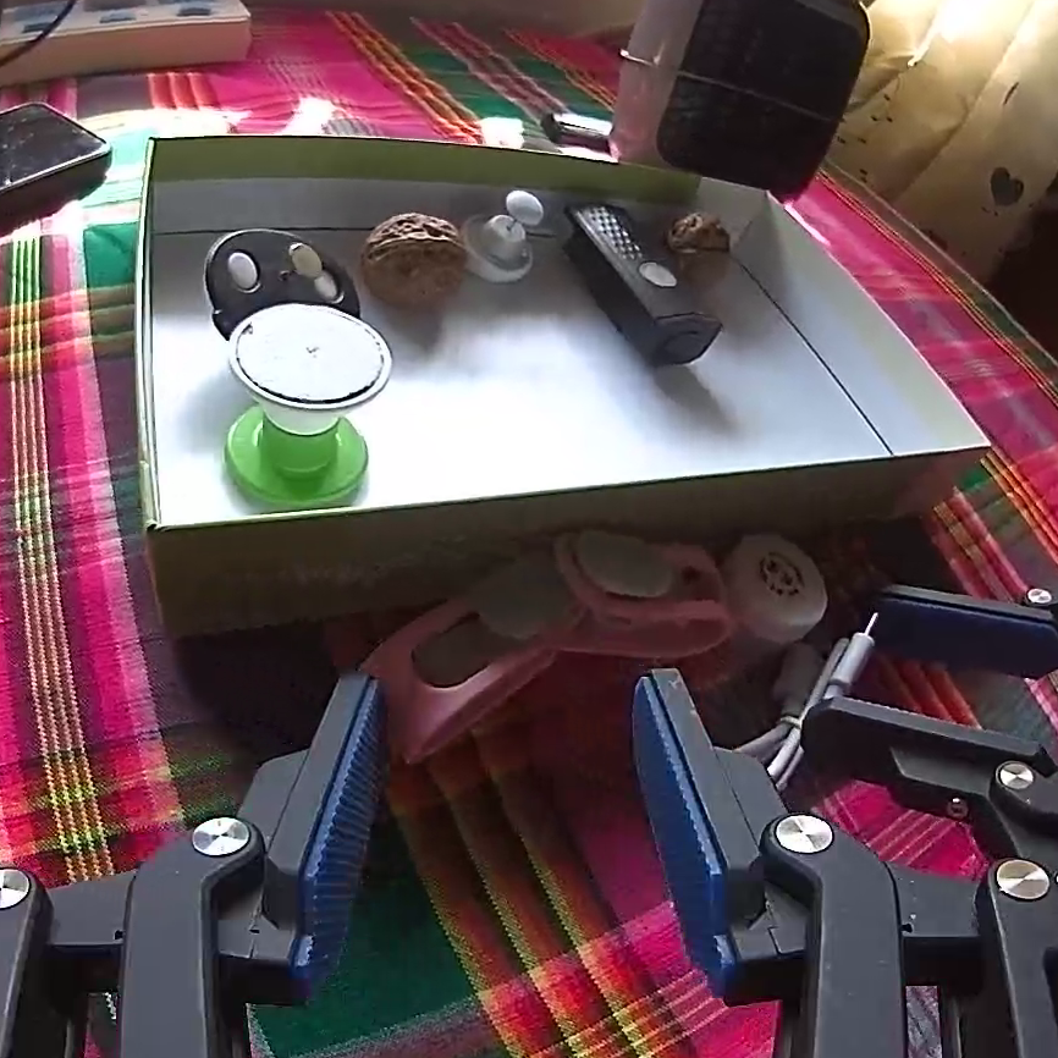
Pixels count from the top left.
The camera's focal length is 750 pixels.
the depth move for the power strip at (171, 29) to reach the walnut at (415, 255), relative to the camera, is closer
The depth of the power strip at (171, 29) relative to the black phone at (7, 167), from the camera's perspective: farther.
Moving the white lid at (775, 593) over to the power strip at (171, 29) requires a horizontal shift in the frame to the left.
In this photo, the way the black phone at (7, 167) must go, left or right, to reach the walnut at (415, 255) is right.
